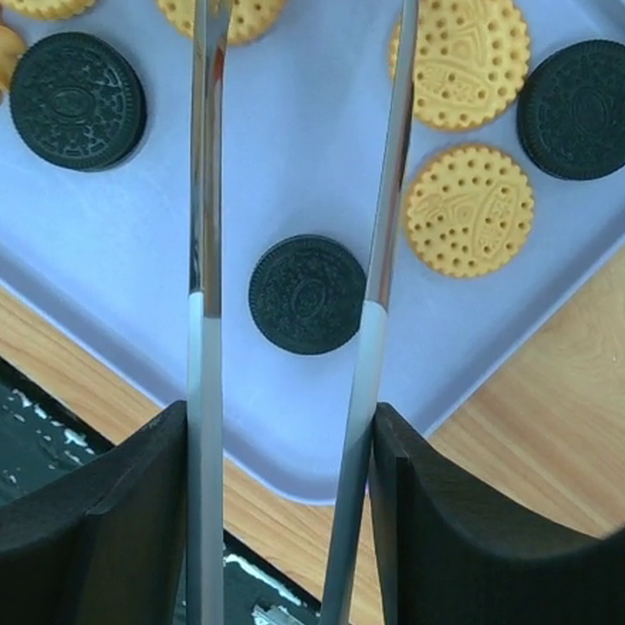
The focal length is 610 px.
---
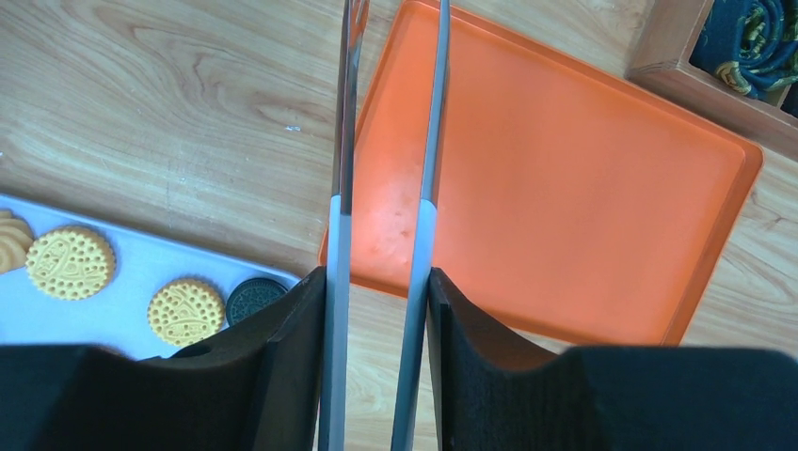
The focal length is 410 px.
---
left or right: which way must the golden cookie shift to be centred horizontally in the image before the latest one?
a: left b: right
a: left
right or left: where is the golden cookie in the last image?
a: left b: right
a: left
